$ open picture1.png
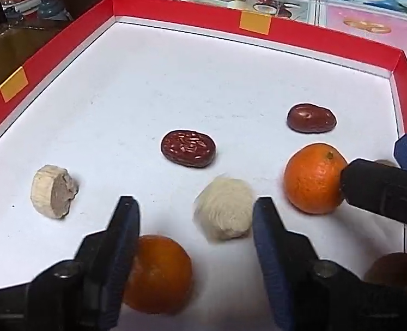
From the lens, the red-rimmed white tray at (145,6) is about 10.7 in away.
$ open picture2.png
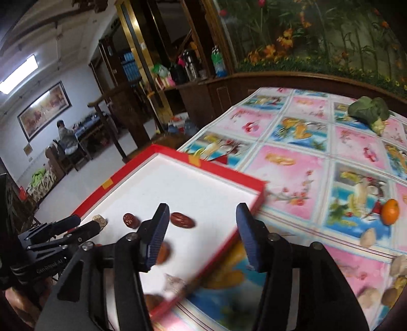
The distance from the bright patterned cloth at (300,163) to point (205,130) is 9.3 in.
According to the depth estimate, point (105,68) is 118.8 in from the camera.
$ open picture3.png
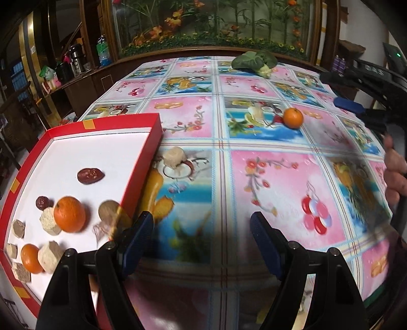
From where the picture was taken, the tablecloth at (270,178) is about 6.2 in away.
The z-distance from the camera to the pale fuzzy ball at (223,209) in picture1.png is 5.6 in.
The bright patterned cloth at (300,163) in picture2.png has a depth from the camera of 8.8 in.
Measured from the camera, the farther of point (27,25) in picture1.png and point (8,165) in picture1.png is point (27,25) in picture1.png.
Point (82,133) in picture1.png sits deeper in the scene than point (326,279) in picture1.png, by 5.0 in.
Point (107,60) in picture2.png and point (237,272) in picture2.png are 156.5 in apart.
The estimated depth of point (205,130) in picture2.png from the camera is 14.9 in.
